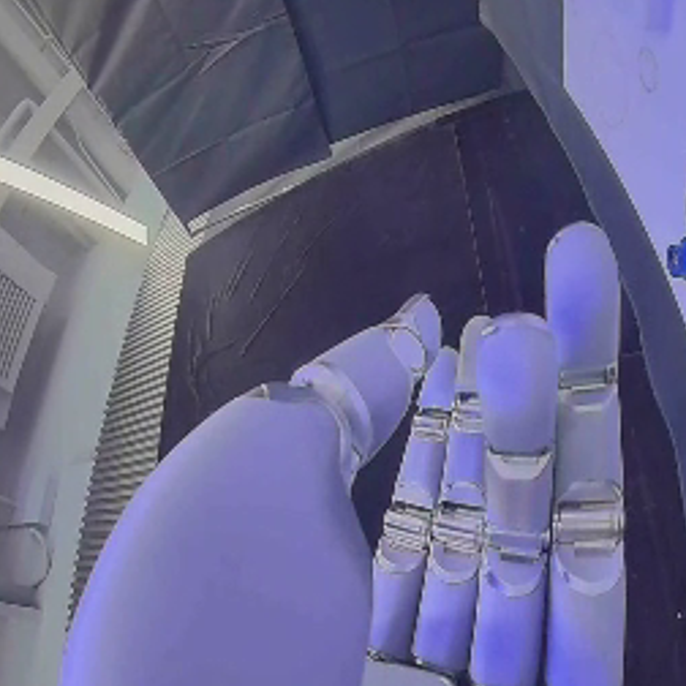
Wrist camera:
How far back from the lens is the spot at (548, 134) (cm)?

102.3 centimeters.

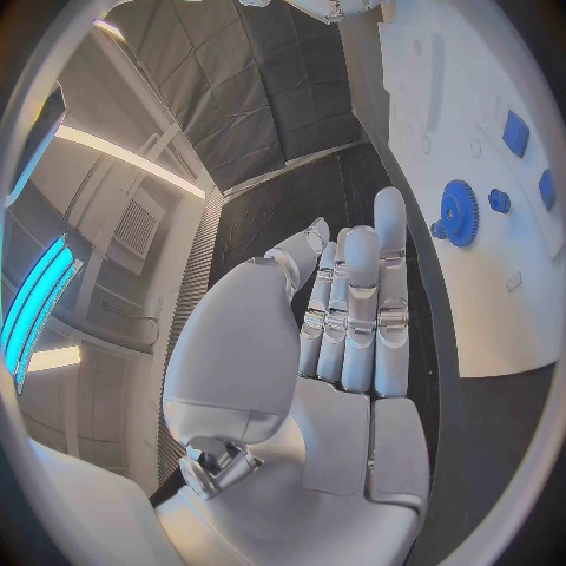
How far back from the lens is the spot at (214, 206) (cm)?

162.7 centimeters.

